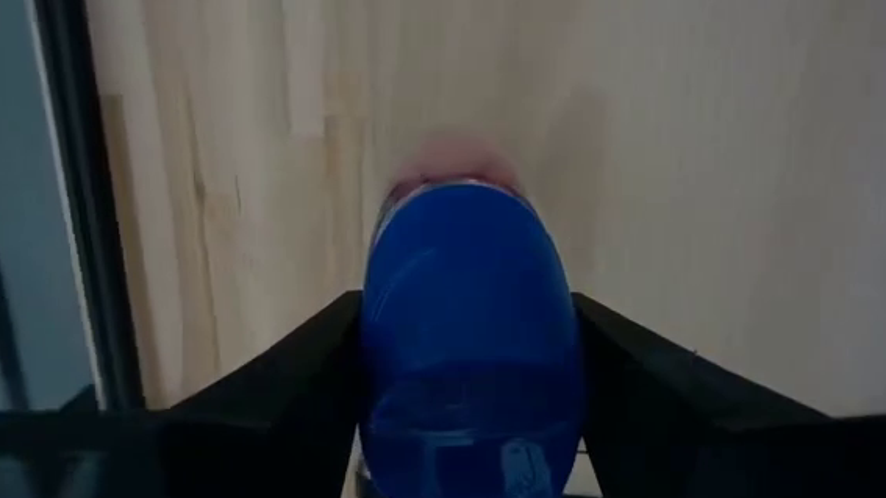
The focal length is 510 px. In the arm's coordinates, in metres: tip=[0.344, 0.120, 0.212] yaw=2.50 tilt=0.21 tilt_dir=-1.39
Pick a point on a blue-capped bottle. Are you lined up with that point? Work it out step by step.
Blue-capped bottle: pixel (466, 336)
Going straight down, the gripper lands at: (470, 321)
Error right in the picture ≈ 0.001 m
Error up in the picture ≈ 0.008 m, ignoring height (the point only appears below the landing spot because of the viewpoint)
Picture right, in the arm's axes = (cos(yaw), sin(yaw)) = (cos(2.50), sin(2.50)) = (-0.801, 0.598)
Picture up, in the arm's axes = (-sin(yaw), cos(yaw)) = (-0.598, -0.801)
Move = error right × picture right + error up × picture up = 0.001 × (-0.801, 0.598) + 0.008 × (-0.598, -0.801) = (-0.006, -0.006) m
New position = tip + move = (0.344, 0.120) + (-0.006, -0.006) = (0.338, 0.114) m
Length of the move = √((-0.006)² + (-0.006)²) = 0.008 m
Lined up (within 0.02 m)? 0.008 < 0.02, so yes
